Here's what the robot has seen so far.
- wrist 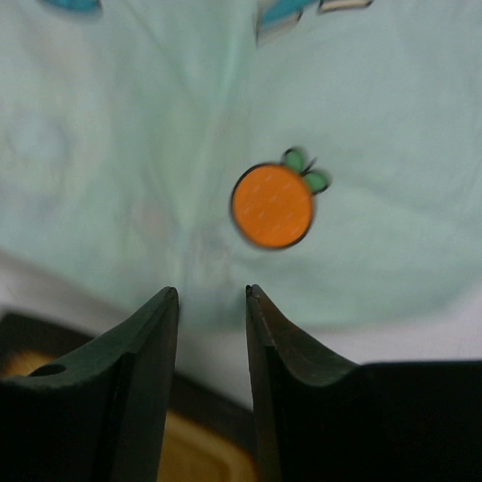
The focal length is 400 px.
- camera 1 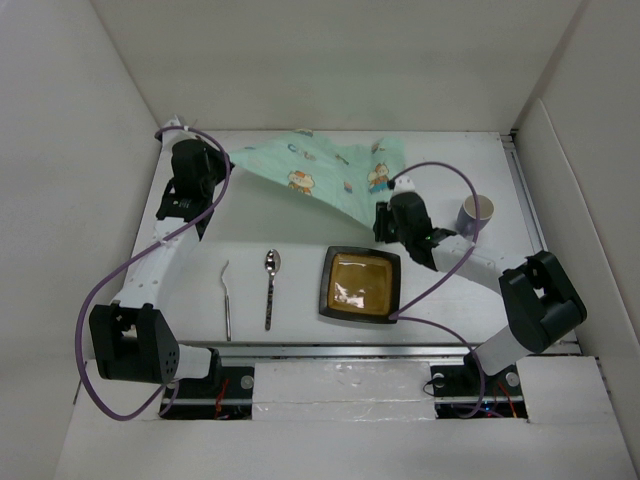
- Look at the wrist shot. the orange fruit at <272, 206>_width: 0.056 metres.
